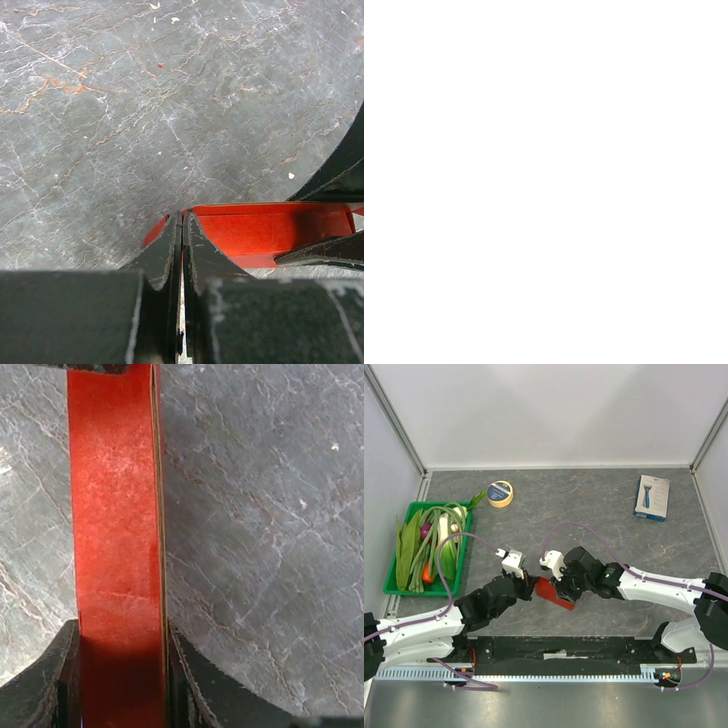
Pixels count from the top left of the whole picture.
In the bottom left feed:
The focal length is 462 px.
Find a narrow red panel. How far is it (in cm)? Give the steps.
Location: (118, 550)
Edge pixels: (75, 575), (163, 573)
Size in the image = √((163 − 75)² + (575 − 573)²) = 88 px
Physical size ≈ 2.3 cm
Distance from the camera = focal length × physical size ÷ size in the image = 462 × 2.3 ÷ 88 = 12.1 cm
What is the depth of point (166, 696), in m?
0.120
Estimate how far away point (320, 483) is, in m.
0.192
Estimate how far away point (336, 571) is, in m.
0.197
